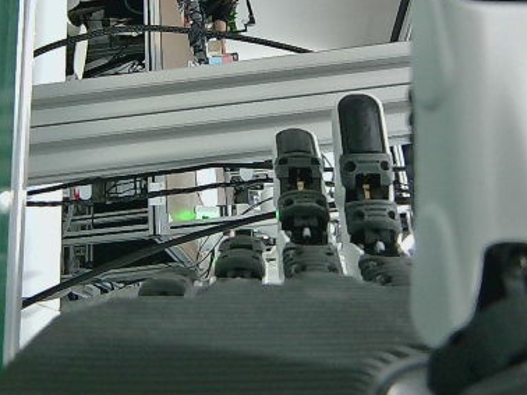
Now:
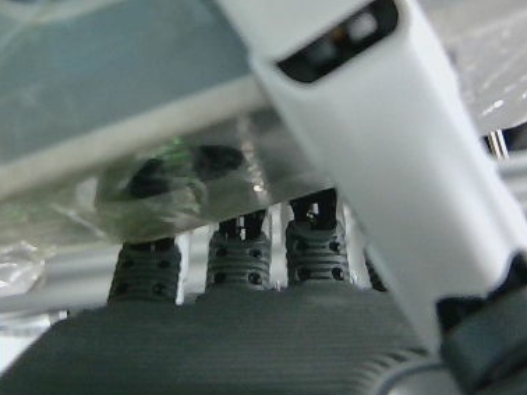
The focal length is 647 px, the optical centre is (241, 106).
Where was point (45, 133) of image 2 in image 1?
out of view
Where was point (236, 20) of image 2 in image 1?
moved
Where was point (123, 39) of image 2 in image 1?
out of view
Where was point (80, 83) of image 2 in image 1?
out of view
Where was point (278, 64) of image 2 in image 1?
moved
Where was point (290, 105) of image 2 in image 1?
moved
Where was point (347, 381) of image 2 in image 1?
on the gripper
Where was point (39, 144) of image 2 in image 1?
out of view
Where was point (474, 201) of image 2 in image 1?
moved
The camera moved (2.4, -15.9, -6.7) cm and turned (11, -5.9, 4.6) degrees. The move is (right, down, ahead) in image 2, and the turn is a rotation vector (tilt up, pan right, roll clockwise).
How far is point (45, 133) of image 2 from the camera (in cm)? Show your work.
Same point in image 1: out of view, so can't triangulate
Depth by eye ≈ 10.2 cm
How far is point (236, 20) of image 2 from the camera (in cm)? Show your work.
Same point in image 1: it moved, so can't triangulate
Depth by eye ≈ 7.9 cm
